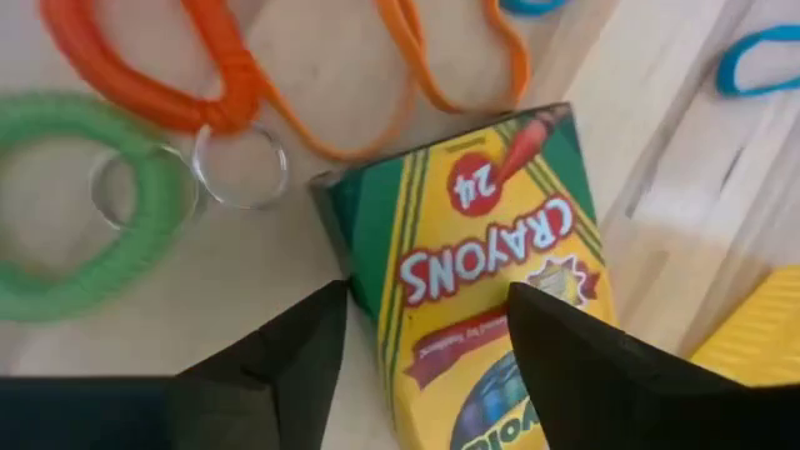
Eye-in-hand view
The side of the gripper that the green coil is on is the left.
The distance from the camera to the green coil comes out to 3.6 inches.
The yellow-and-green crayon box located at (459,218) sits 0.9 inches from the gripper's fingertips.
Seen from the wrist camera, the green coil sits off the gripper axis vertically, at 1.9 inches up.
